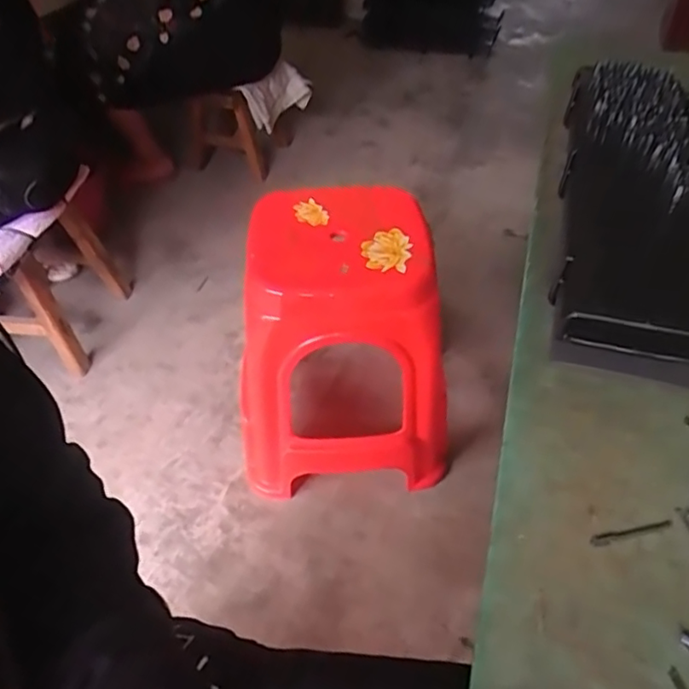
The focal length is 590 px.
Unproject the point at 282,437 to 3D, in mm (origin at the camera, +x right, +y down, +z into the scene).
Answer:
(-112, 168, 1081)

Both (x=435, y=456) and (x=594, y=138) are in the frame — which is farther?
(x=435, y=456)

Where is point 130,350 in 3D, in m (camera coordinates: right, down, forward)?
(-0.537, 0.016, 1.487)

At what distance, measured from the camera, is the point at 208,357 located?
1.437 meters

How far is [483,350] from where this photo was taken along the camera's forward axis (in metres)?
1.464

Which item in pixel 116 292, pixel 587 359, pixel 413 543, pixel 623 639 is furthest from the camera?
pixel 116 292

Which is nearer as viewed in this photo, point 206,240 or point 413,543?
point 413,543

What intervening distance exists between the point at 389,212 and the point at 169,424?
2.216 ft

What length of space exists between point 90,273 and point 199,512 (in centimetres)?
82.1

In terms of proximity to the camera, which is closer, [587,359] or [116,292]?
[587,359]

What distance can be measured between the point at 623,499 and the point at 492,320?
1.082 meters

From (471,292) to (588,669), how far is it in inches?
50.65

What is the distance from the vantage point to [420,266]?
963mm

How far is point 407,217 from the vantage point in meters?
1.018

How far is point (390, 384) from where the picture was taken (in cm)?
128.6

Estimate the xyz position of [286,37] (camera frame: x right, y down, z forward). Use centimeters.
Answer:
(-24.1, -128.9, 249.2)

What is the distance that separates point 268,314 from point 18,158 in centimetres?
61.9

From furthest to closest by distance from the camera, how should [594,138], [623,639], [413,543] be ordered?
[413,543], [594,138], [623,639]

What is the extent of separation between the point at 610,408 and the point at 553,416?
55 millimetres

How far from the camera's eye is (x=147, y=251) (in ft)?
5.787

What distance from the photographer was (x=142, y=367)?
1.449m

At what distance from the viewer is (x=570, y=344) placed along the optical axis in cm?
56.1

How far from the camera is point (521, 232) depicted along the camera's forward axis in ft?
5.583
